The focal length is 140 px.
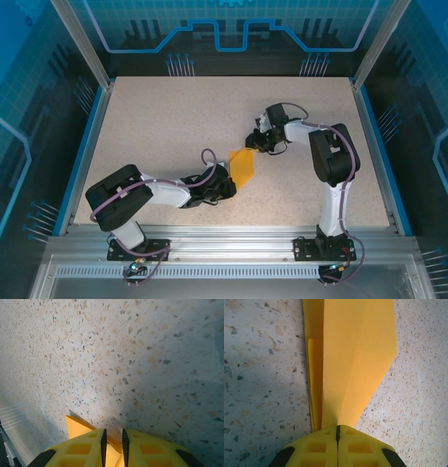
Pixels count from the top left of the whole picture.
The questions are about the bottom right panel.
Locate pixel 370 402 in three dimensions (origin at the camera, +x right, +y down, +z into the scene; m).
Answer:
(0.030, 0.016, 0.116)

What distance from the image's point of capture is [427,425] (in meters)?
0.18

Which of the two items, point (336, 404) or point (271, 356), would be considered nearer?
point (271, 356)

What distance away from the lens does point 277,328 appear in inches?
2.81

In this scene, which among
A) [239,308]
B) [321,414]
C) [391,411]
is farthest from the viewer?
[391,411]

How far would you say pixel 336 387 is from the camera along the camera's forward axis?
91 mm

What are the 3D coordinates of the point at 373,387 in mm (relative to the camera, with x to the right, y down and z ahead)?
(32, 5, 117)

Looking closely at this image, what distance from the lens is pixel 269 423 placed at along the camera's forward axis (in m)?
0.07

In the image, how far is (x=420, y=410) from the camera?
6.77 inches

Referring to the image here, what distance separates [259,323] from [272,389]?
0.03m

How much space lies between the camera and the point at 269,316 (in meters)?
0.07

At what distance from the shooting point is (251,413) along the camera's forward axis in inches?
2.60

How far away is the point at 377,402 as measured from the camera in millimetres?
121

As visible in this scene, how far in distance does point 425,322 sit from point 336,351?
0.488 ft

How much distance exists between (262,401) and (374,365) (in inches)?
3.39

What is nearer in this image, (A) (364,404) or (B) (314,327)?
(B) (314,327)
